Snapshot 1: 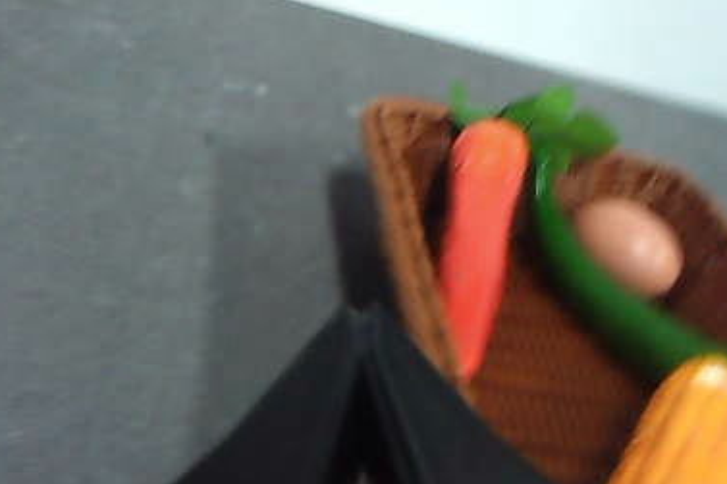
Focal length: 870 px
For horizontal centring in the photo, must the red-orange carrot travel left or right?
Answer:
left
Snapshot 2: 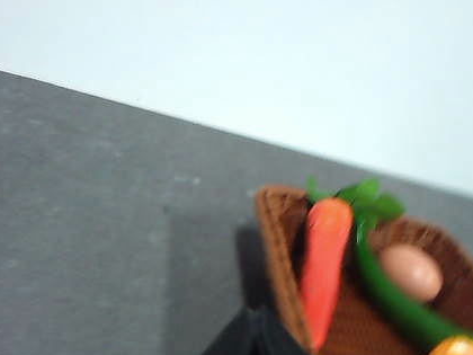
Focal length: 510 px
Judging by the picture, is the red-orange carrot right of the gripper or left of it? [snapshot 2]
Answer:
right
